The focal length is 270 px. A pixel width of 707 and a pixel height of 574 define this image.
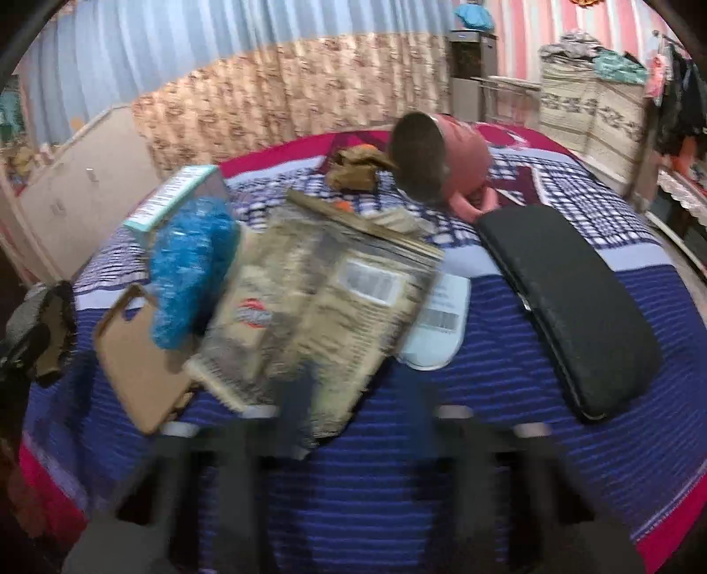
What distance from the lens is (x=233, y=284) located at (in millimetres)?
142

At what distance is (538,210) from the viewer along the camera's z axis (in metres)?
0.164

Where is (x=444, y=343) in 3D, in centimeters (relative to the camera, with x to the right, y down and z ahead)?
(4.4, 2.6, 12.5)

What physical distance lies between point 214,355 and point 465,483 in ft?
0.433

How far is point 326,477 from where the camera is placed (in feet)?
0.305

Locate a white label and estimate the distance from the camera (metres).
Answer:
(437, 326), 0.129 metres

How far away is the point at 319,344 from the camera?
0.402 feet

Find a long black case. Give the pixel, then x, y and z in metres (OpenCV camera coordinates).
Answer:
(570, 309), at (0.115, 0.010, 0.111)

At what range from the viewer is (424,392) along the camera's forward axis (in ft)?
0.298

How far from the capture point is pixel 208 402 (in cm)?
12.2

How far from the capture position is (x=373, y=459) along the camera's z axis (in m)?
0.096

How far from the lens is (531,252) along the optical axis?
141 millimetres

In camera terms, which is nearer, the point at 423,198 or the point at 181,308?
the point at 181,308

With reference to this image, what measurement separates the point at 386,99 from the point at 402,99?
16.8 cm

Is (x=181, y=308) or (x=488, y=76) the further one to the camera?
(x=488, y=76)

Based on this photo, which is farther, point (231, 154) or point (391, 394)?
point (231, 154)

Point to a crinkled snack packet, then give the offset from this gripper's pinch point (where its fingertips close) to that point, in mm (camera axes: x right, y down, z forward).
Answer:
(327, 300), offset (-14, -31, 0)

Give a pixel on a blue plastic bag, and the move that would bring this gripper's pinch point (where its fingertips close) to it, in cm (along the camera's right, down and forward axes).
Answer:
[190, 269], offset (-9.2, -4.8, 0.2)

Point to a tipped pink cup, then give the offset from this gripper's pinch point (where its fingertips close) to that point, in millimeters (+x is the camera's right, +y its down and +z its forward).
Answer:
[442,159], offset (61, -129, 40)

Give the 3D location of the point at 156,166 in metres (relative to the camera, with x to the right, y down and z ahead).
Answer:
(-1.560, -0.972, 1.556)

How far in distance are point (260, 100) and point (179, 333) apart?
221.9 centimetres

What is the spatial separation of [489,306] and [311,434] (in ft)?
0.370
